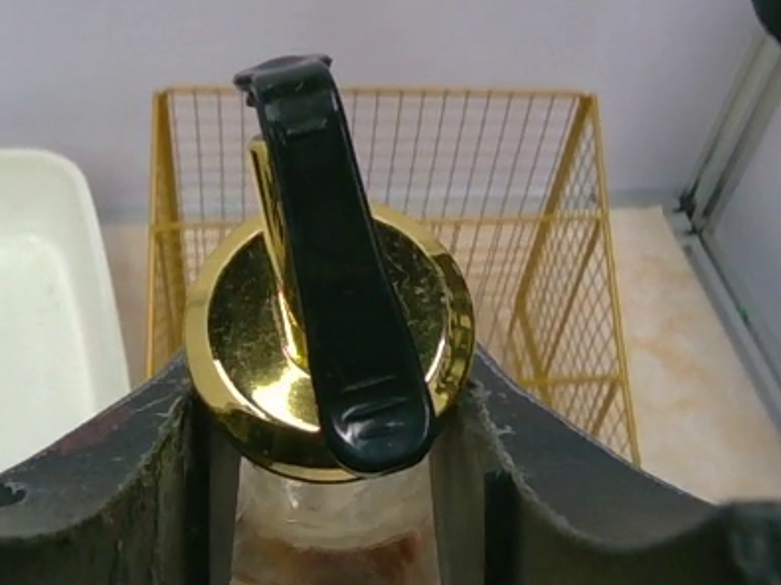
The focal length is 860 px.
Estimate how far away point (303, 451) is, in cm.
8.6
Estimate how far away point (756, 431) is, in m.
0.629
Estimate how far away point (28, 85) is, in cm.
66.9
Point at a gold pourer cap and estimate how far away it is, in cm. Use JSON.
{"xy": [327, 301], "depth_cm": 9.7}
